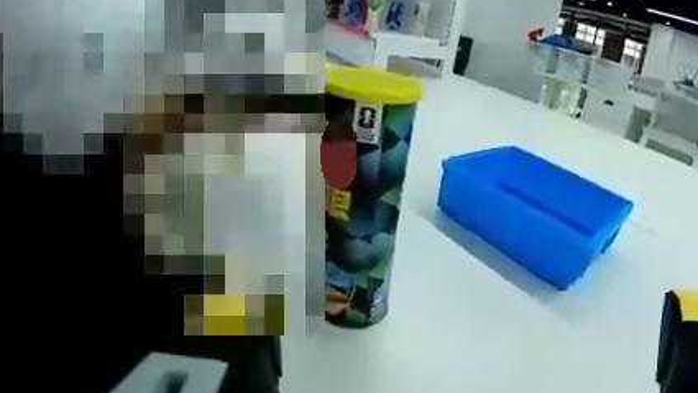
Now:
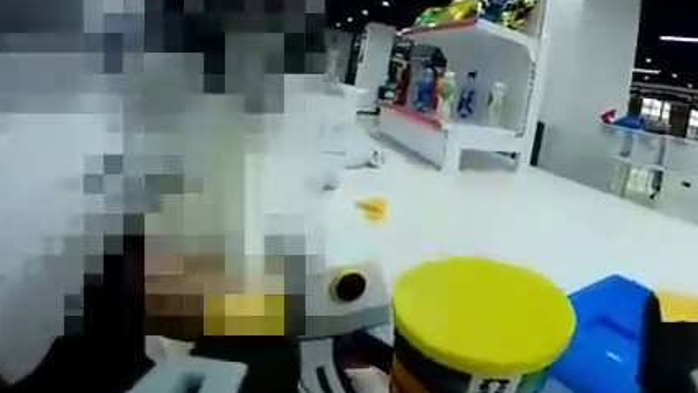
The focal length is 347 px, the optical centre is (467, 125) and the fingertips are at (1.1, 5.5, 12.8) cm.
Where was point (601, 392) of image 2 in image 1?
[494, 230]
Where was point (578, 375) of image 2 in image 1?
[475, 217]
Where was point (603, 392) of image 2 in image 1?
[495, 231]
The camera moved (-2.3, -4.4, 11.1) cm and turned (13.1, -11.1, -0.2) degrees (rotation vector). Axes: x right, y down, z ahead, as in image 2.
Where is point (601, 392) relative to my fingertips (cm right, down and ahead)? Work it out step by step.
Same point in image 1: (494, 230)
Lens distortion: too large to triangulate
Depth by eye ≈ 24.7 cm
Right of the camera ≈ 13.2 cm
Down from the camera ≈ 26.2 cm
From the fingertips = (right, down, depth) - fingertips = (13.2, 26.2, 24.7) - (1.1, 5.5, 12.8) = (12.1, 20.7, 11.9) cm
Between the fingers? no
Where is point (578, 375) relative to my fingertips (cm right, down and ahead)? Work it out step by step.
Same point in image 1: (475, 217)
Lens distortion: too large to triangulate
Depth by eye ≈ 27.2 cm
Right of the camera ≈ 11.3 cm
Down from the camera ≈ 25.4 cm
From the fingertips = (right, down, depth) - fingertips = (11.3, 25.4, 27.2) - (1.1, 5.5, 12.8) = (10.2, 19.9, 14.4) cm
Between the fingers? no
